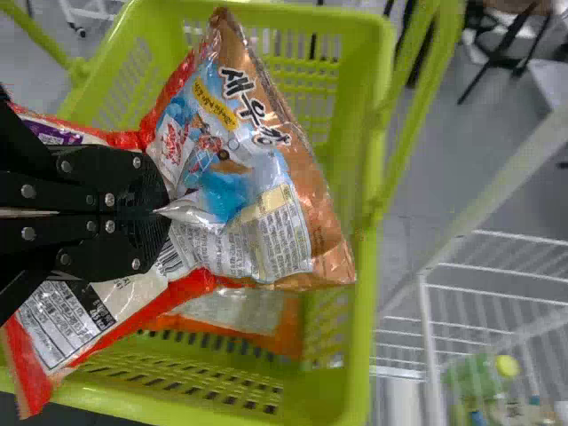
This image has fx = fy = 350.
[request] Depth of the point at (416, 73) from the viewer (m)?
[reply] 1.809 meters
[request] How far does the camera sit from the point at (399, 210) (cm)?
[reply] 139.1 centimeters
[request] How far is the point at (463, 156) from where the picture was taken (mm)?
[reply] 1579 millimeters
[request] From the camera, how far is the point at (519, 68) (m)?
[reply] 1.952 meters
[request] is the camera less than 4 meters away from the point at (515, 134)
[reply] yes
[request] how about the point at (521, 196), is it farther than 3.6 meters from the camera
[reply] no
